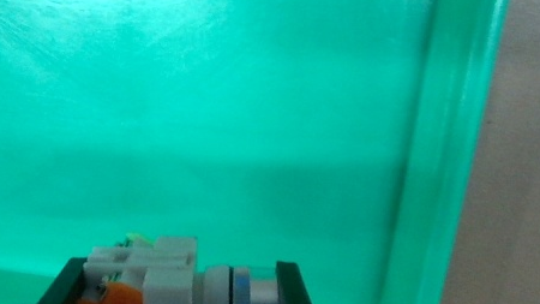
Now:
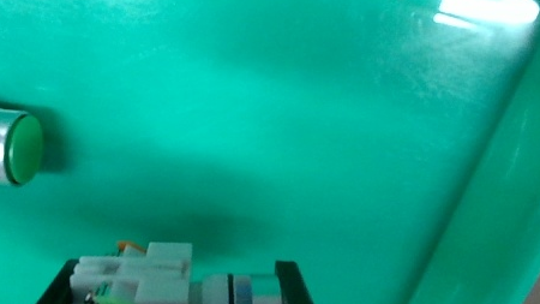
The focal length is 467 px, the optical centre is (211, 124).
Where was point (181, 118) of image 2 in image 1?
[210, 66]
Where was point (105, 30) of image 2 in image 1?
[148, 16]
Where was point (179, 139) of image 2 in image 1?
[211, 83]
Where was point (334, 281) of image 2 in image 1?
[345, 170]
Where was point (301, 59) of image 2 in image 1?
[284, 7]
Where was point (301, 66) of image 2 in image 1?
[285, 12]
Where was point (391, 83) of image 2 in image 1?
[350, 10]
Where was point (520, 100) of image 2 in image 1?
[442, 1]
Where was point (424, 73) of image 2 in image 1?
out of view
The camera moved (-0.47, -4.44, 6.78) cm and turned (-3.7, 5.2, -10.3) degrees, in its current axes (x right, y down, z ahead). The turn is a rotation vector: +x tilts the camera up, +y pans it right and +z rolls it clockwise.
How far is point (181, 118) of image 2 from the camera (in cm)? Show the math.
Match in image 1: (210, 66)
Lens distortion: small
With the camera's turn undone = (210, 66) rotated by (3.7, -5.2, 10.3) degrees = (181, 32)
Disparity in y = 32 - 118 = -86 px
Pixels from centre = 32 - 124 = -92 px
Depth = (focal length × move down - pixels from centre × move ahead) / disparity = (467 × (-4.44) - (-92) × 6.78) / (-86) = (-2073.48 - (-623.76)) / (-86) = -1449.72 / (-86) = 16.9 cm
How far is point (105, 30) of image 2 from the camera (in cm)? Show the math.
Match in image 1: (148, 16)
Lens distortion: small
With the camera's turn undone = (148, 16) rotated by (3.7, -5.2, 10.3) degrees = (127, -32)
Disparity in y = -32 - 30 = -62 px
Pixels from centre = -32 - 124 = -156 px
Depth = (focal length × move down - pixels from centre × move ahead) / disparity = (467 × (-4.44) - (-156) × 6.78) / (-62) = (-2073.48 - (-1057.68)) / (-62) = -1015.8 / (-62) = 16.4 cm
